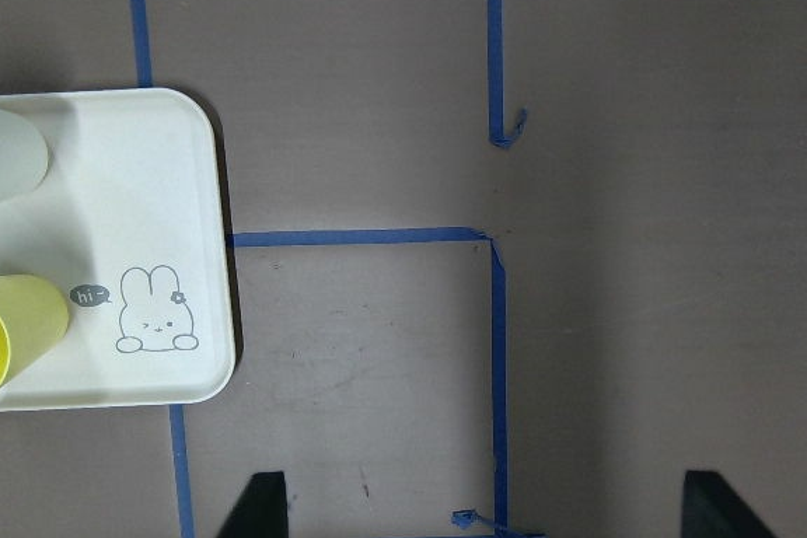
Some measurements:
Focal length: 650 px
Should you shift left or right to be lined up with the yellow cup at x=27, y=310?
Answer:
left
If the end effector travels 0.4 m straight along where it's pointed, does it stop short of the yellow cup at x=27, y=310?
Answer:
no
